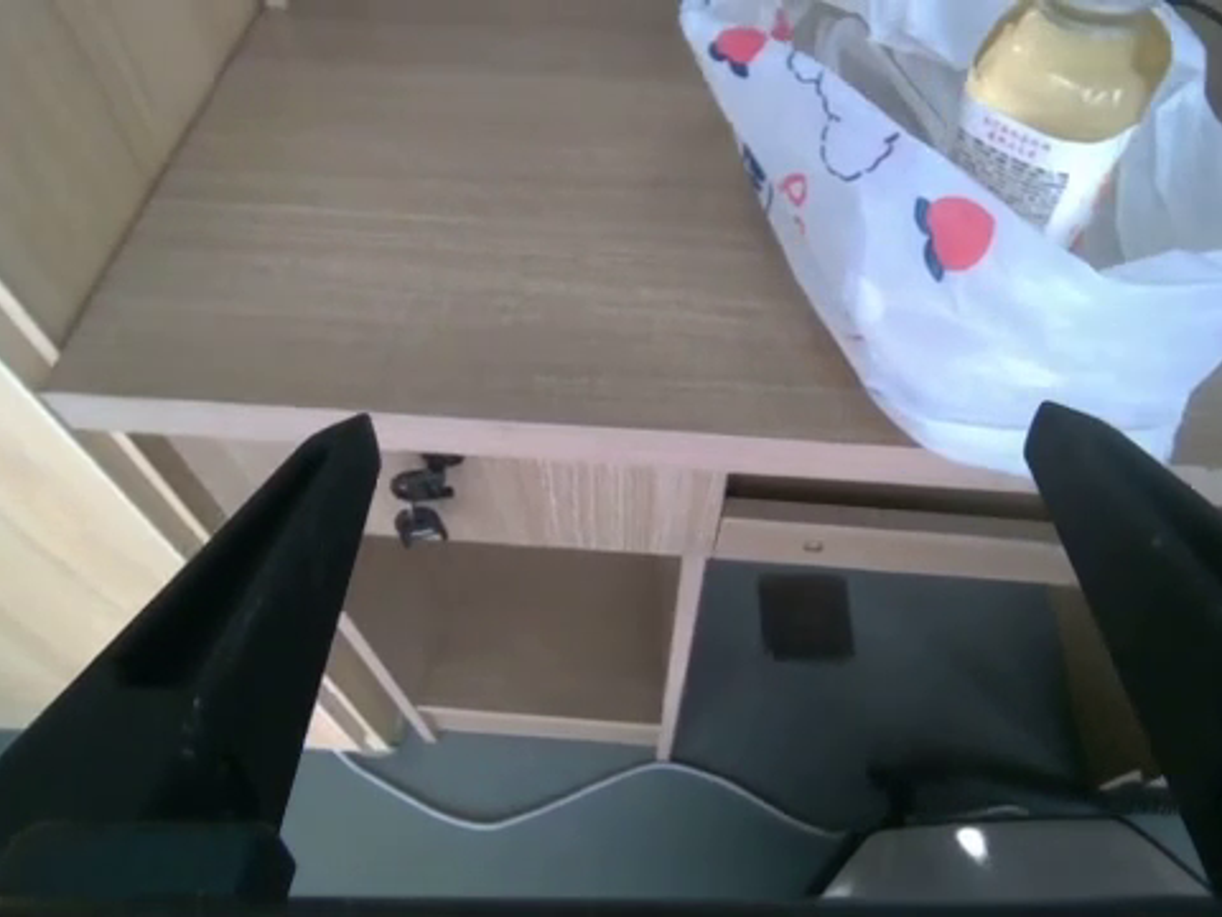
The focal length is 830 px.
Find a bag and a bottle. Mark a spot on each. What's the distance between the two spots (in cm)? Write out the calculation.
Bag: at (986, 322), depth ≈ 29.9 cm
Bottle: at (1070, 64), depth ≈ 27.7 cm
Gap in the image plane ≈ 8.6 cm
Depth gap = 29.9 − 27.7 = 2.2 cm
Distance = √(gap in the image plane² + depth gap²) = √(8.6² + 2.2²) = 8.9 cm
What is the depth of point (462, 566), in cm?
96.8
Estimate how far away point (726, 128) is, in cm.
48.5
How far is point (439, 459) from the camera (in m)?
0.409
